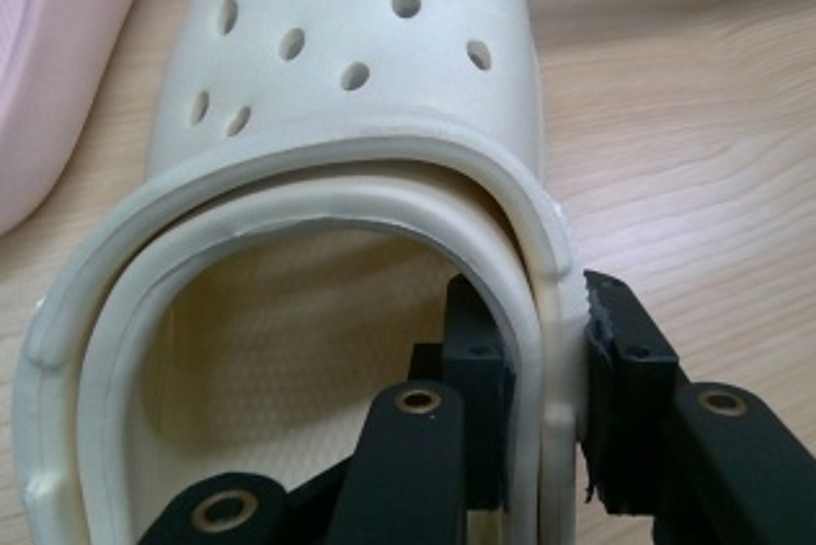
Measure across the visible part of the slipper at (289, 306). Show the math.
Physical span ≈ 8.4 cm
Edge pixels: (42, 306), (584, 306)
Apparent span = 584 - 42 = 542 px
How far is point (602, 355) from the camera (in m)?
0.09
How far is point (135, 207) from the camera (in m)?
0.08
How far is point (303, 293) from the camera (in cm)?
17.3
